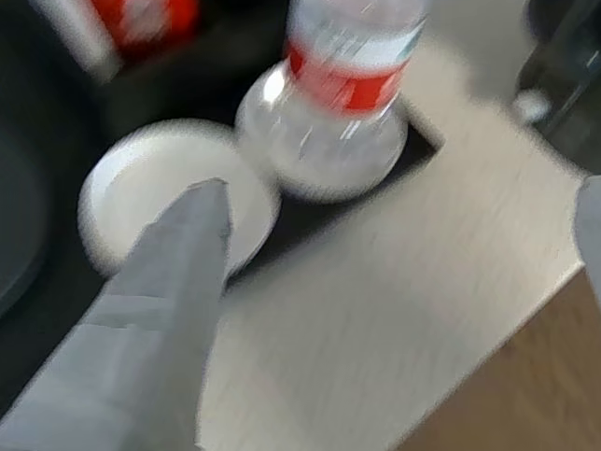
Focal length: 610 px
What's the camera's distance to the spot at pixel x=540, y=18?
About 32.1 centimetres from the camera.
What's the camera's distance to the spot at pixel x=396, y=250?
About 36.5 centimetres from the camera.
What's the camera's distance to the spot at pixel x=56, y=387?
About 8.5 centimetres from the camera.
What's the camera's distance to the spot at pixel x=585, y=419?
About 123.6 centimetres from the camera.
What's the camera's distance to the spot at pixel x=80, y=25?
About 33.3 centimetres from the camera.
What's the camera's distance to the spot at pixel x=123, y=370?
About 8.7 centimetres from the camera.
